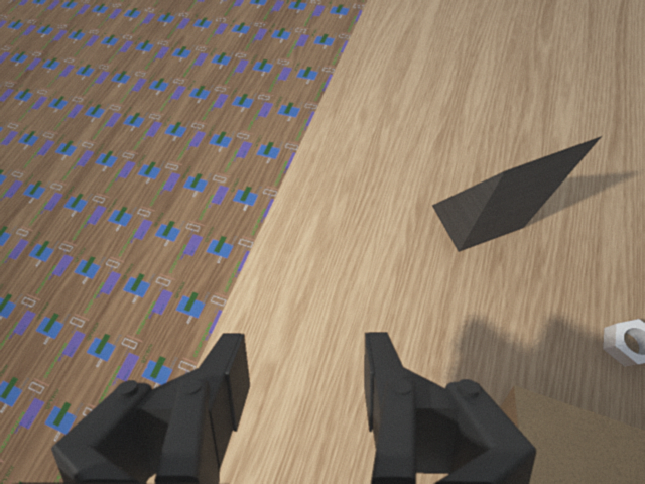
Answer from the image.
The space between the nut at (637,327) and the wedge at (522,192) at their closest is 8.6 cm.
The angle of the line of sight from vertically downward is 26°.
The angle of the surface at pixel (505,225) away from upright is 0°.
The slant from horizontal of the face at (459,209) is 90°.
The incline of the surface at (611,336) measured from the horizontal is 88°.
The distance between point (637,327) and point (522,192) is 11.9 cm.
